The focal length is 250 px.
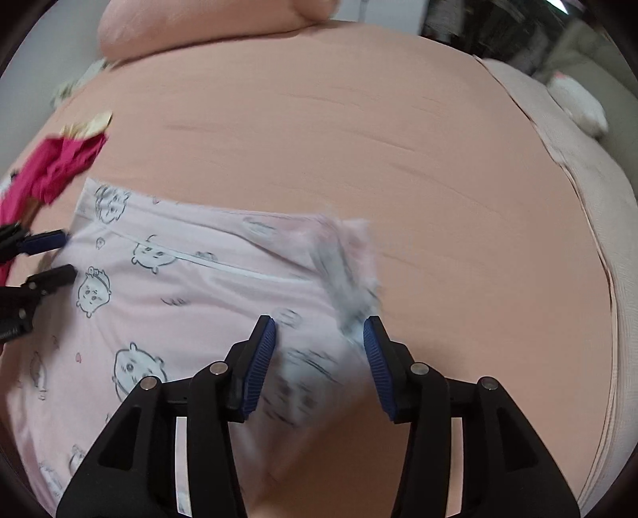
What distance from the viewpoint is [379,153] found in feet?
0.70

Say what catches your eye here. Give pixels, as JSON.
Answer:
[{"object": "beige blanket", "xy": [594, 221]}]

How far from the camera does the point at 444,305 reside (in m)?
0.15

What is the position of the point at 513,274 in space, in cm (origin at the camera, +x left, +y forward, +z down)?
(-17.4, 16.6, 1.2)

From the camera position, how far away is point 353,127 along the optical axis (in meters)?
0.23

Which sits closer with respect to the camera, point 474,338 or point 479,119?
point 474,338

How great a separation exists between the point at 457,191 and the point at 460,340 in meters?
0.14

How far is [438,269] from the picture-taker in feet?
0.54

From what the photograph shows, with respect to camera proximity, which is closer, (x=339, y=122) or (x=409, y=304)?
(x=409, y=304)

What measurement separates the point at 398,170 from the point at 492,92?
52.3cm

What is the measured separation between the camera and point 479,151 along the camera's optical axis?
9.46 inches

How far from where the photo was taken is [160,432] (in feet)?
0.16

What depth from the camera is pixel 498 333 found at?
144 mm

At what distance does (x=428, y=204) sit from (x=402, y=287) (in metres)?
0.08

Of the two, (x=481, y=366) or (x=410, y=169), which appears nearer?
(x=481, y=366)

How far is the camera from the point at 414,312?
0.15m

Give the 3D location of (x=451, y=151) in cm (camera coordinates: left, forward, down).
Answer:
(-15.6, 23.2, -12.6)

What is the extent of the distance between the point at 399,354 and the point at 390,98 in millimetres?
327
